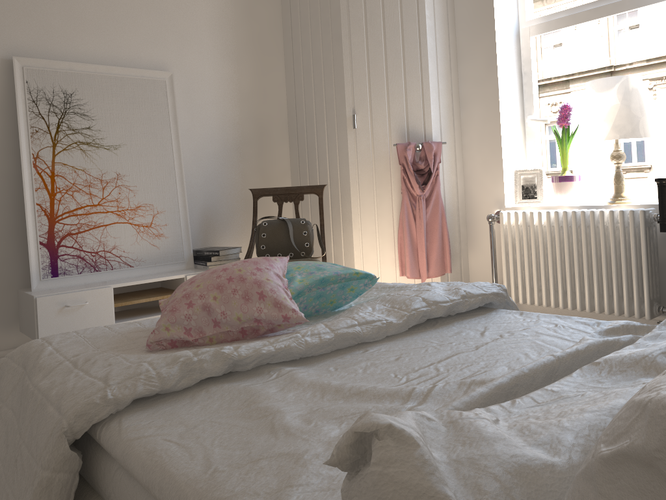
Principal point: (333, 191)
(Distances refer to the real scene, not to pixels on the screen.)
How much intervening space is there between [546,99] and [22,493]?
329 cm

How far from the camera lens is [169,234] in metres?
3.25

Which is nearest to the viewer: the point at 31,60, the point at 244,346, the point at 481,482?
the point at 481,482

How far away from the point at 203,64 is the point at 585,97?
7.31ft

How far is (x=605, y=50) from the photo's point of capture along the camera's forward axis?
320 cm

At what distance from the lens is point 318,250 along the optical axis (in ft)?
12.4

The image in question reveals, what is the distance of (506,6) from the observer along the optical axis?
353 cm

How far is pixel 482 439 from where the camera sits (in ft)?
1.90

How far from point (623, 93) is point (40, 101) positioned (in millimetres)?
2943

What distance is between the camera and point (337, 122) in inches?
141

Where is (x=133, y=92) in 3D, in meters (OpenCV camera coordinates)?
(-1.13, -0.56, 3.24)

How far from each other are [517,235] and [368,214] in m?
0.87

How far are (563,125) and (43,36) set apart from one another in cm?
285

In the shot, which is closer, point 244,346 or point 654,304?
point 244,346

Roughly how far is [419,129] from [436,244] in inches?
27.6

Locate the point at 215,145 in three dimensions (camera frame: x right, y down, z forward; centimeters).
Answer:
(-74, -29, 361)

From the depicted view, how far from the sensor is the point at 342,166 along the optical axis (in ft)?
11.7

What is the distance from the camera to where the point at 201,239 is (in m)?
3.53

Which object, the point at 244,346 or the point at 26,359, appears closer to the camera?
the point at 244,346

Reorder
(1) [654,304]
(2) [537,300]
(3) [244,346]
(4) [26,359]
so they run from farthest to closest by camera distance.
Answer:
(2) [537,300] → (1) [654,304] → (4) [26,359] → (3) [244,346]

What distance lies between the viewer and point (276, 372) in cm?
113

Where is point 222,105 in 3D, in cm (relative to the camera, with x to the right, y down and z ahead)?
(-70, -55, 366)
